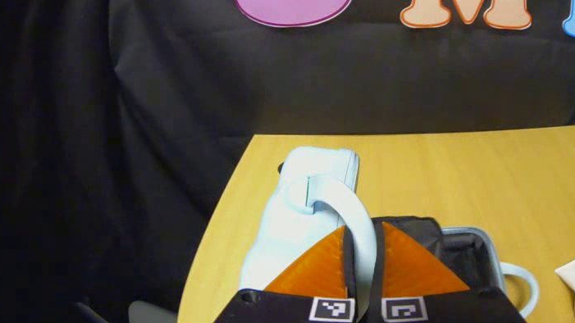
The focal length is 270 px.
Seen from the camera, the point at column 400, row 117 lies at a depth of twenty-five inches.
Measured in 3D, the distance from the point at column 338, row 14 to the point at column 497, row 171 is twenty-one inches.
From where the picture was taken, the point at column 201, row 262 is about eighteen inches away.
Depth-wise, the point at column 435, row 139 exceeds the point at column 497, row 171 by five inches.
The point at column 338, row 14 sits eighteen inches from the camera.
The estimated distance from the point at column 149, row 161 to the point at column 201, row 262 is sixteen inches.
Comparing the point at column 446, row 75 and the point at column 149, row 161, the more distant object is the point at column 149, row 161.
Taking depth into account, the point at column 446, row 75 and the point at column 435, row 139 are eight inches apart.
